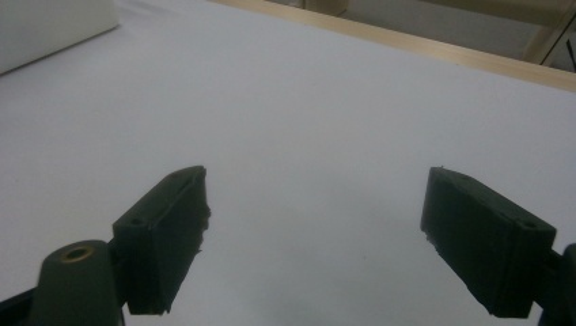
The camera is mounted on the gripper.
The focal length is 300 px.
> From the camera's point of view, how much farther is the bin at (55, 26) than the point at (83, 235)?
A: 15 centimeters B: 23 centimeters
A
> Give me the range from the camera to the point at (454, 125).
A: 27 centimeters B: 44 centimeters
A
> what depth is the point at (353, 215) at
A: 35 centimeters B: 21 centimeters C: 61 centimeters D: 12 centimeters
B
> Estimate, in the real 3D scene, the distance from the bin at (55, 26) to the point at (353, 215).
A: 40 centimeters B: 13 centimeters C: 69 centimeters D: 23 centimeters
A
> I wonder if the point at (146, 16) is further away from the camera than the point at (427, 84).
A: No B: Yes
B
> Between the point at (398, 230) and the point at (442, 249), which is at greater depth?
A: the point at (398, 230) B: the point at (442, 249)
A
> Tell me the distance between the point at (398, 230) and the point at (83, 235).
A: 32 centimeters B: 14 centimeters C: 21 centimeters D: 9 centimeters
C
